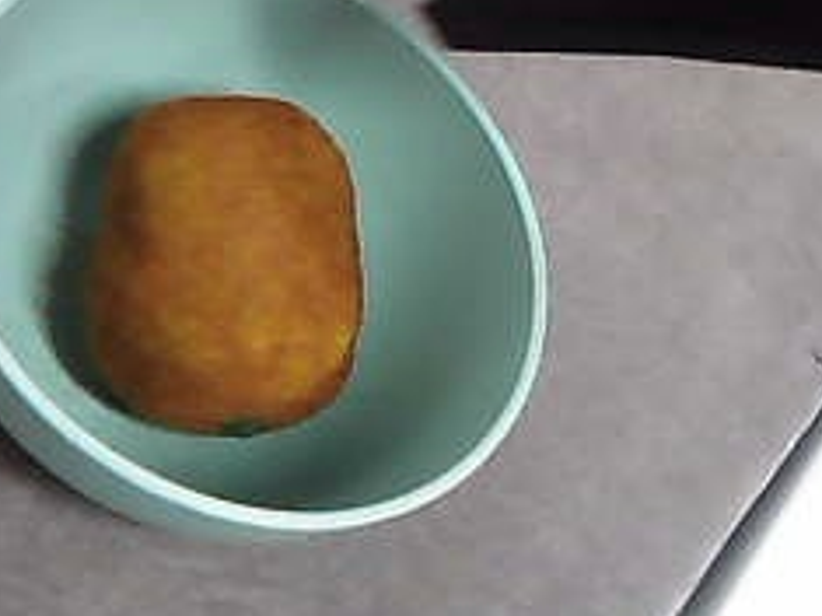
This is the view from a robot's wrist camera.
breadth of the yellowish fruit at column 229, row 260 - 2 in
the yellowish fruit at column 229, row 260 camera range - 12 in
